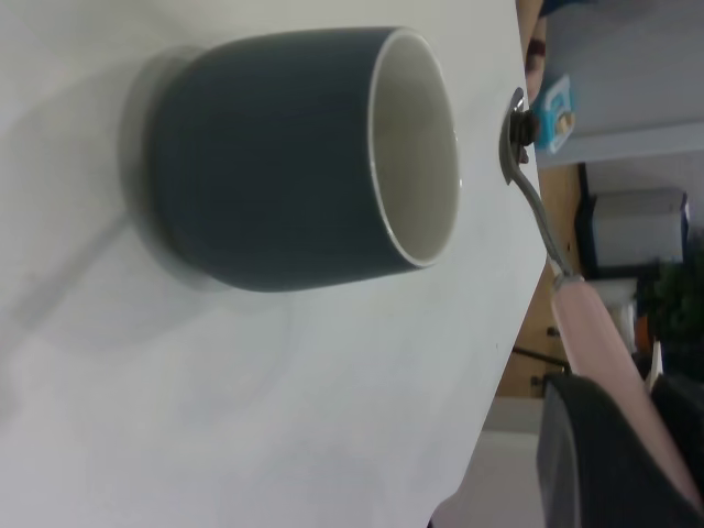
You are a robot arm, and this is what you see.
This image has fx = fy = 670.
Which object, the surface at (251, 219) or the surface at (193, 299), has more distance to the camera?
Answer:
The surface at (193, 299)
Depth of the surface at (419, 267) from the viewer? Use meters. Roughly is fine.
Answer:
0.22 metres
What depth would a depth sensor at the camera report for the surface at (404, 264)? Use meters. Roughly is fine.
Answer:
0.22 metres
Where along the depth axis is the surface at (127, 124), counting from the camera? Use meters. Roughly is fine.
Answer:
0.23 metres
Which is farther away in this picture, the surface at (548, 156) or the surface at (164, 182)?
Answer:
The surface at (548, 156)
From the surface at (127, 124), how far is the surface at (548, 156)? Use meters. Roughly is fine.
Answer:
1.43 metres
